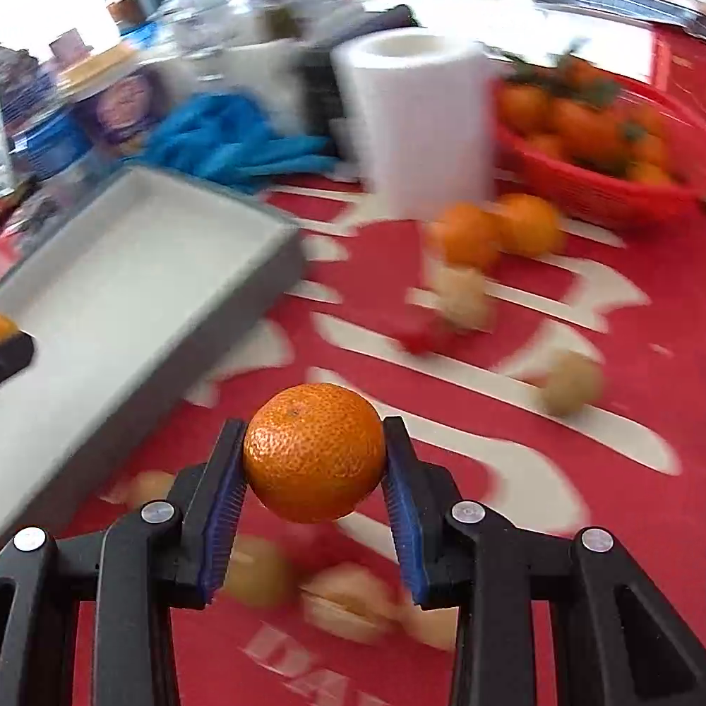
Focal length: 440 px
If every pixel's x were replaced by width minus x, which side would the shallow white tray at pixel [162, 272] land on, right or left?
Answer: Right
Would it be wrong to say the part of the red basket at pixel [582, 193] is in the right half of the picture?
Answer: No
